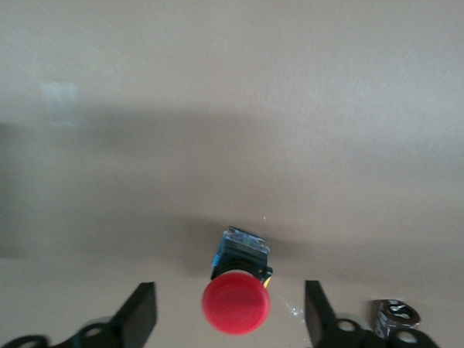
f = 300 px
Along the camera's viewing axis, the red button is 17 cm out.
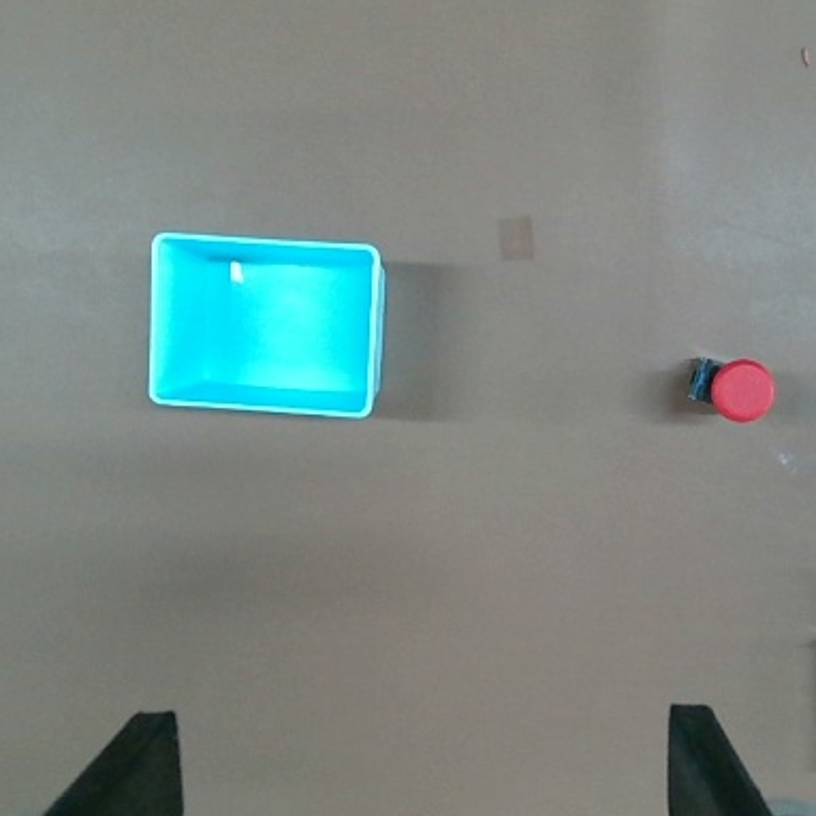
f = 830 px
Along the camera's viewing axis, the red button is 51 cm out.
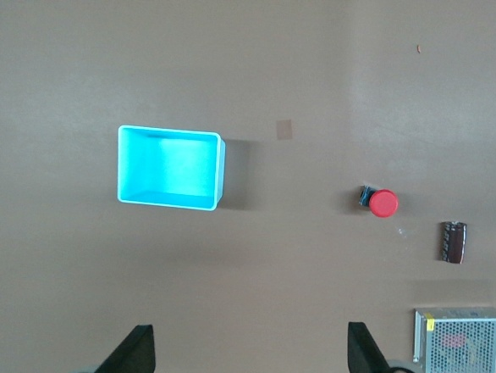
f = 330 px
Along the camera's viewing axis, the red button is 44 cm out.
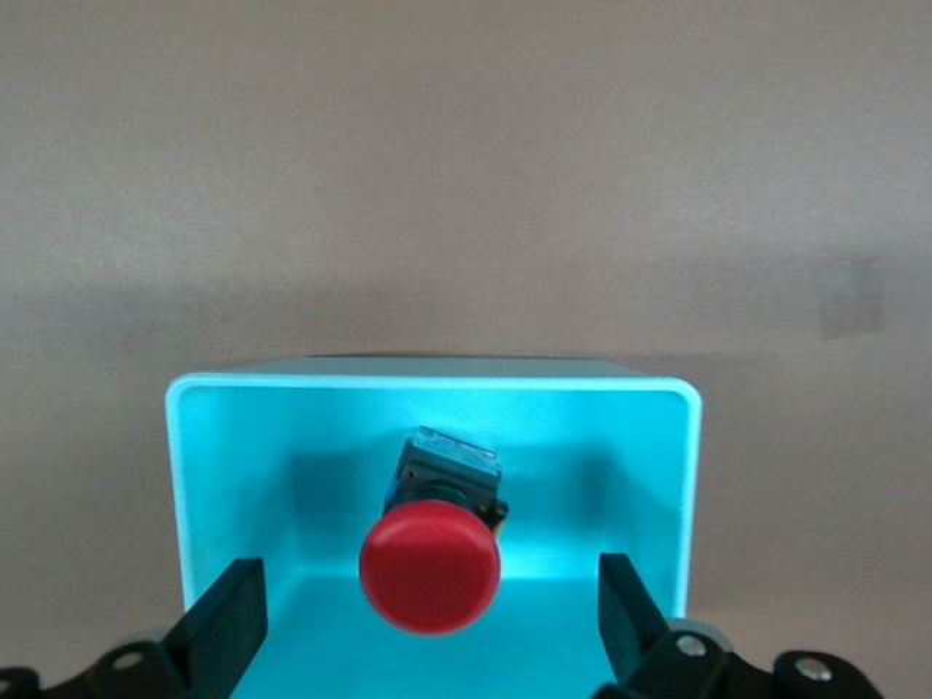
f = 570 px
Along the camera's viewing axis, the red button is 15 cm out.
